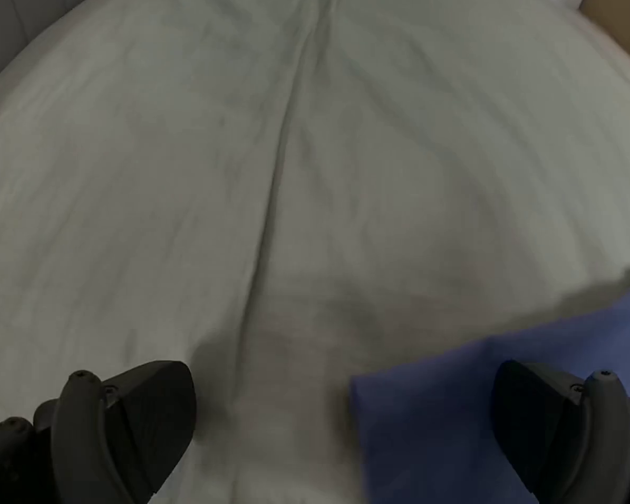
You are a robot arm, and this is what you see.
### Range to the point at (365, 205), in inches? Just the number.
5.0

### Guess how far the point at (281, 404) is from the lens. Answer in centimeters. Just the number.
9.4

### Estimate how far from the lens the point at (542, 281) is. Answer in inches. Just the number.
4.4

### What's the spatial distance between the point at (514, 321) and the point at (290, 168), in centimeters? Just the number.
12.1

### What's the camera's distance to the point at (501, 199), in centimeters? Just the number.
13.0

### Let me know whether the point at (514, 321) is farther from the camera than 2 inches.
Yes

